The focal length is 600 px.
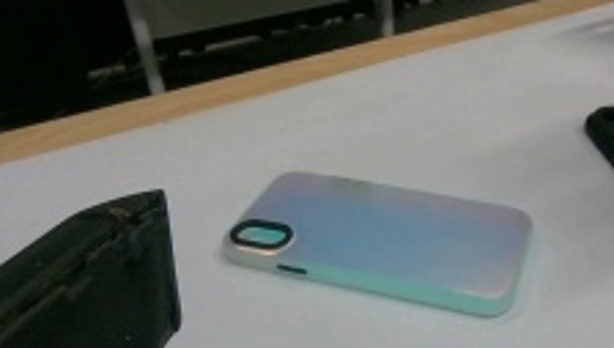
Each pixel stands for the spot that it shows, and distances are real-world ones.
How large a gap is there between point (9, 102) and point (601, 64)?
1.73 m

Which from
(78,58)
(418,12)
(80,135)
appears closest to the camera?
(80,135)

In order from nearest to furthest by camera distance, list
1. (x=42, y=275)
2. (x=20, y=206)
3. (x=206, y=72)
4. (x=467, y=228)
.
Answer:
(x=42, y=275)
(x=467, y=228)
(x=20, y=206)
(x=206, y=72)

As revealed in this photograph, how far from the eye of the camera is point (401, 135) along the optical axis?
15.39 inches

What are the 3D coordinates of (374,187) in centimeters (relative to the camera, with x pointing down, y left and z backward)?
(0.8, -3.8, -32.6)

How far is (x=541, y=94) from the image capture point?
1.383 ft

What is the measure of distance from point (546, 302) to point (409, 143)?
0.16 metres

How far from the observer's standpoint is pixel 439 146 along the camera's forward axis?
37.4cm

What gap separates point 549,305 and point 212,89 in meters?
0.37

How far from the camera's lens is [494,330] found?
242 millimetres

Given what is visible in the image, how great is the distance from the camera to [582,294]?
0.25 metres

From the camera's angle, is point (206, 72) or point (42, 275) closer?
point (42, 275)

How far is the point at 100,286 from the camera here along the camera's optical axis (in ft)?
0.24

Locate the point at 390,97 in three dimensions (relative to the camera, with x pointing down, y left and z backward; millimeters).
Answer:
(-57, -64, -444)

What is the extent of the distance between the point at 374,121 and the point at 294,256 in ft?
0.51

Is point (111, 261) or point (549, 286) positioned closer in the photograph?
point (111, 261)

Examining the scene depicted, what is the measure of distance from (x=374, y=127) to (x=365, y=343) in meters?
0.19

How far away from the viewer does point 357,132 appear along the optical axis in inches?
15.84

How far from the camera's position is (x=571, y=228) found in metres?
0.29

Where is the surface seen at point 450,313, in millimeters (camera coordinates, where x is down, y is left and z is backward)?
(61, -63, -253)

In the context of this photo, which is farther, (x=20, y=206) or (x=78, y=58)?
(x=78, y=58)

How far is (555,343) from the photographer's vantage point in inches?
9.06

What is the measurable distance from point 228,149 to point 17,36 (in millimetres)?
1489
